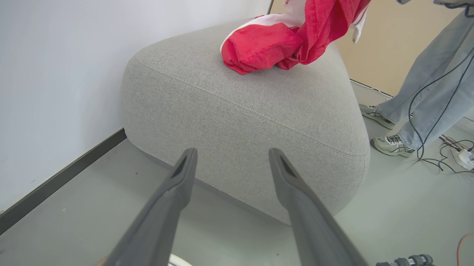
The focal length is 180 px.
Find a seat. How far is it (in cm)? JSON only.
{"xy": [240, 110], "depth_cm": 30.5}
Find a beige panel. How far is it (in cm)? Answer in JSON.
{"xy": [388, 43], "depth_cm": 128.8}
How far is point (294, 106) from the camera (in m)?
0.312
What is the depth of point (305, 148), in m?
0.293
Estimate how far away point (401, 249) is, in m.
0.535
